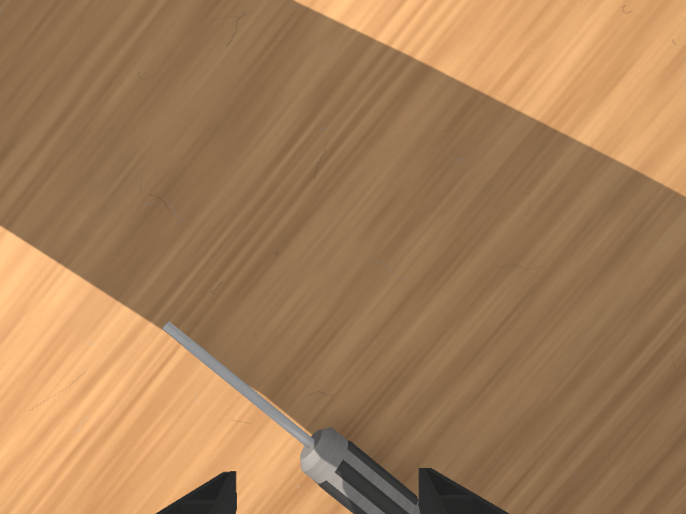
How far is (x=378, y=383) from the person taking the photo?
18.5 cm

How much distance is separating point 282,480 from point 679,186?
0.624 ft

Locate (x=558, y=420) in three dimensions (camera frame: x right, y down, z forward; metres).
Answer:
(0.086, 0.065, 0.191)

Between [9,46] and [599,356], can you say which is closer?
[9,46]

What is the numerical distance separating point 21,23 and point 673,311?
262mm

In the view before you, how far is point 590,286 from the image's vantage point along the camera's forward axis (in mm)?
186

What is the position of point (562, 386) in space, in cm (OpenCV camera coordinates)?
(8.7, 5.1, 18.9)

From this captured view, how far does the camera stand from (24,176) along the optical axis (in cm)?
17.0

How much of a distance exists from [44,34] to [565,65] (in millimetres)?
186

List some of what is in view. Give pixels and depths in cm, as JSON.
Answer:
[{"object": "screwdriver", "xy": [324, 452], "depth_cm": 16.8}]

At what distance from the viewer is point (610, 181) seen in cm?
18.2

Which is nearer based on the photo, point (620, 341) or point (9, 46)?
point (9, 46)

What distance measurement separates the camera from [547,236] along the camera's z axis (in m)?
0.183

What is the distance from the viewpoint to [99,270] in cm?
17.5

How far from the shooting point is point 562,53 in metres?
0.176

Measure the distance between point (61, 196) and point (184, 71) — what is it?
0.063m

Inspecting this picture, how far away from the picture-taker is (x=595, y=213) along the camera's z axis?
0.183m
